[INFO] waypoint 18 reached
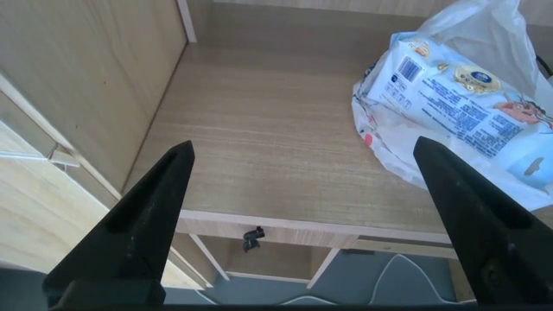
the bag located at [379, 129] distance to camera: 0.389 meters
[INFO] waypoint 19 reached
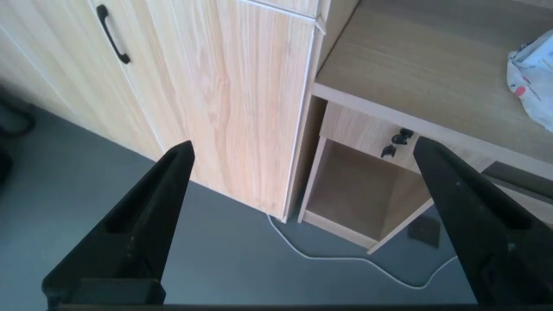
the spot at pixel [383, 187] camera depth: 1.019 meters
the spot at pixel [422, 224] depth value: 1.088 meters
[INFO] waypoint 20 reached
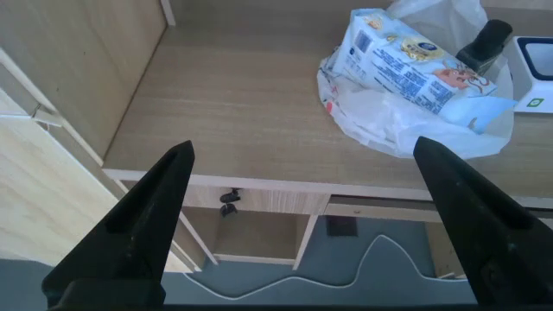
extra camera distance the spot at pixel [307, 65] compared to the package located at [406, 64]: 0.135 meters
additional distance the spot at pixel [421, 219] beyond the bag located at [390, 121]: 0.153 meters
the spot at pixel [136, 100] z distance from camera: 0.439 meters
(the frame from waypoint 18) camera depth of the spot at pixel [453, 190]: 0.101 meters
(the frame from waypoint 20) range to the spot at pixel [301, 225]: 0.728 meters
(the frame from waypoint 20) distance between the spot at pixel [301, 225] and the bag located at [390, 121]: 0.438 meters
